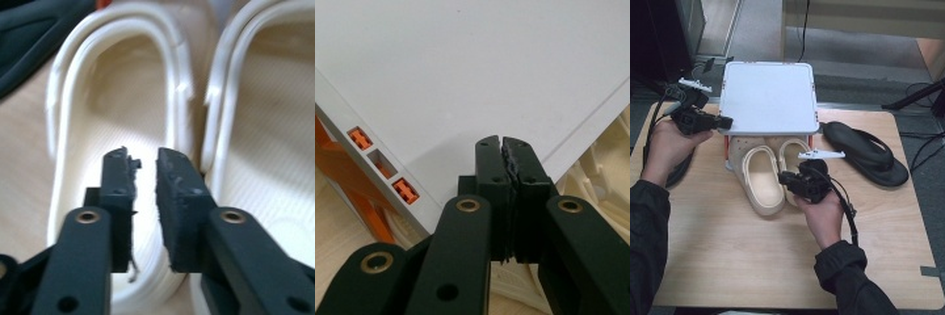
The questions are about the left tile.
The flip-flop seen at (5, 45) lies at roughly 34.9 centimetres from the camera.
The point at (173, 242) has a depth from the camera of 7.9 centimetres.
The depth of the point at (209, 200) is 7.7 centimetres.
The camera sees the point at (218, 300) at a depth of 6.6 centimetres.
distance from the point at (214, 218) to the flip-flop seen at (5, 45) is roughly 38.4 centimetres
The vector from the point at (226, 255) to the point at (173, 242) has a length of 1.9 centimetres.
Seen from the camera, the point at (214, 218) lies at a depth of 7.2 centimetres.
The distance separating the point at (218, 268) and the point at (218, 300) is roughly 0.7 centimetres.
